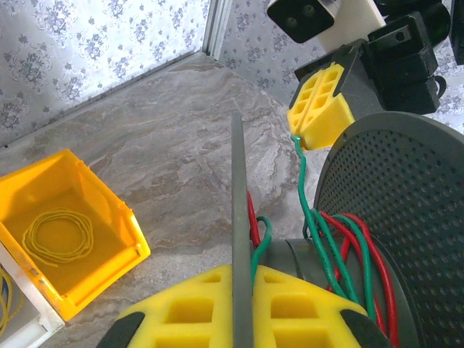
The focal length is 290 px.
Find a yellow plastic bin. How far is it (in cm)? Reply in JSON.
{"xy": [109, 210], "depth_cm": 39.3}
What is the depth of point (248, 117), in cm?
66.0
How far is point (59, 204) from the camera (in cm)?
41.6
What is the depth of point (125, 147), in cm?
51.6
